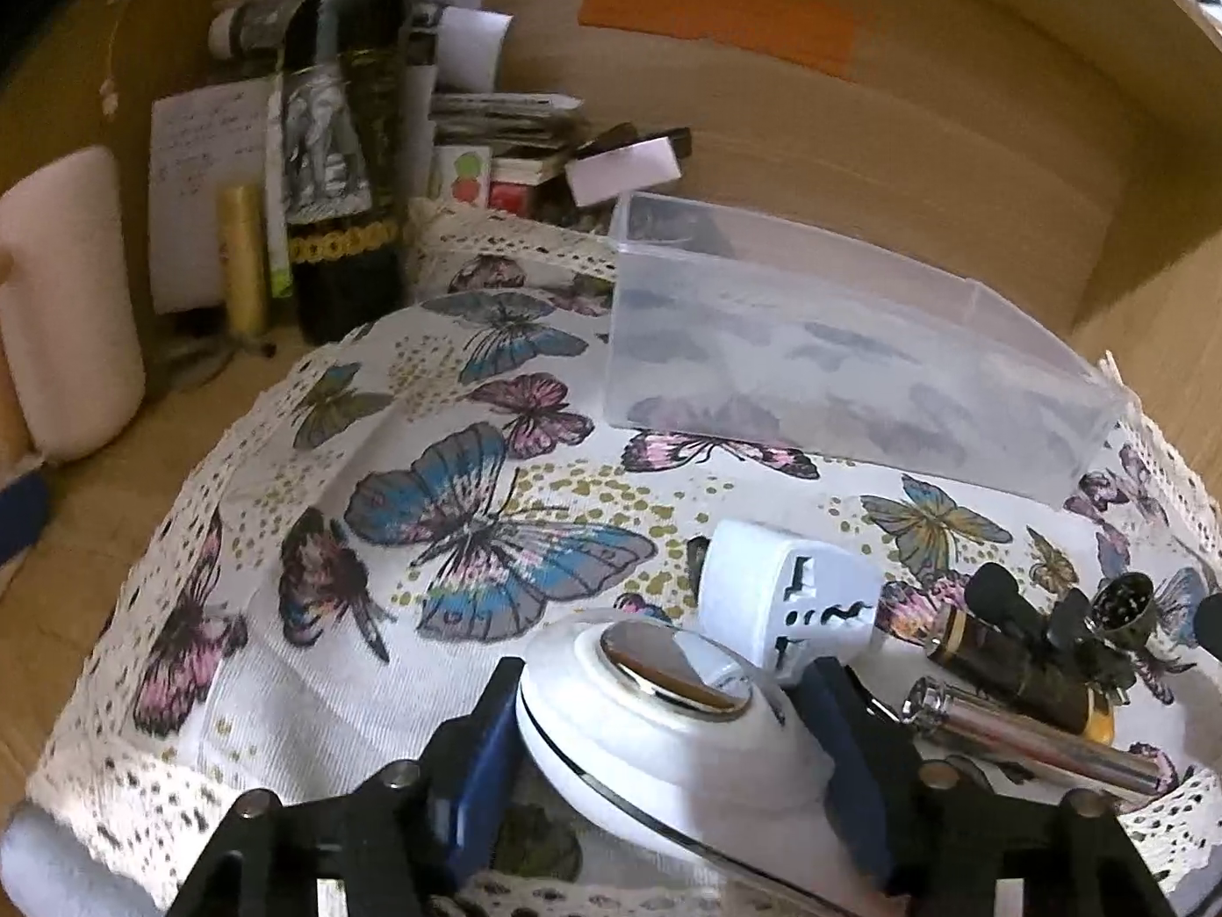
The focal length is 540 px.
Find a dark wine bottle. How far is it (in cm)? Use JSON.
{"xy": [346, 213], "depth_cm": 19.8}
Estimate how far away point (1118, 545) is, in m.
0.231
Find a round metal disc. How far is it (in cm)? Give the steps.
Pixel: (712, 692)
Opposite edges: (601, 634), (751, 698)
Size in pixels = √((751 − 601)² + (698 − 634)²) = 163 px
Real size ≈ 3.0 cm
Depth = focal length × real size / size in pixels = 540 × 3.0 / 163 = 9.9 cm
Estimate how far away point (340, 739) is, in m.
0.098
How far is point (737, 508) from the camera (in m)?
0.186
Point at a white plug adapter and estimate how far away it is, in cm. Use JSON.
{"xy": [785, 601], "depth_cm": 11.1}
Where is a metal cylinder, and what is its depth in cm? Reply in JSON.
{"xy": [936, 708], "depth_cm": 12.6}
